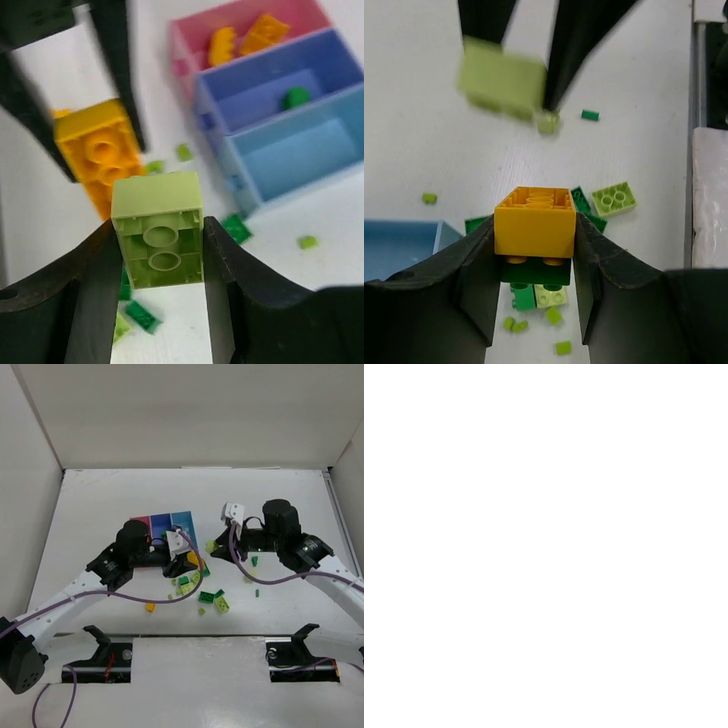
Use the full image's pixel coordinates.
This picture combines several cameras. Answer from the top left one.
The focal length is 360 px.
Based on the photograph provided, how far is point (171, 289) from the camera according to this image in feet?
1.232

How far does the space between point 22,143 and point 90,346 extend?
0.380m

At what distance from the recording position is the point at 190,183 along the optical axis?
13.3cm

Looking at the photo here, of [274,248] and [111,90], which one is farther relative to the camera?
[111,90]

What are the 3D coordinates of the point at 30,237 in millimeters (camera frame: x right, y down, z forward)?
(-163, 60, 388)

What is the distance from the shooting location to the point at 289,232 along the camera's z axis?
0.396 m

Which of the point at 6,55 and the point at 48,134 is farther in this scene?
the point at 48,134

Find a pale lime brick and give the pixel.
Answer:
(158, 229)

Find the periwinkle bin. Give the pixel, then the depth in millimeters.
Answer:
[340, 56], 398 millimeters

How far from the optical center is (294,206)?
0.406 metres

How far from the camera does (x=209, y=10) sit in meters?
0.396

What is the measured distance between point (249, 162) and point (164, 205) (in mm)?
302

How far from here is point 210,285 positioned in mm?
111

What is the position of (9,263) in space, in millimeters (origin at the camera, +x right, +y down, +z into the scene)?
(-182, 86, 379)

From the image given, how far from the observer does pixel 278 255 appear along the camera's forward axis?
38.9 centimetres

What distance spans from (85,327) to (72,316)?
1.2cm

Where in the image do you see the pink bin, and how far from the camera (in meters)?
[285,5], 0.440 meters

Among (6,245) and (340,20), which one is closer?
(6,245)

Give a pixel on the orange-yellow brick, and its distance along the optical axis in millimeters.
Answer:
(97, 153), 173 millimeters

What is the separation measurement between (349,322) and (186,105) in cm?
42.0

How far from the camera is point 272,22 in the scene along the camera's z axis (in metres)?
0.425
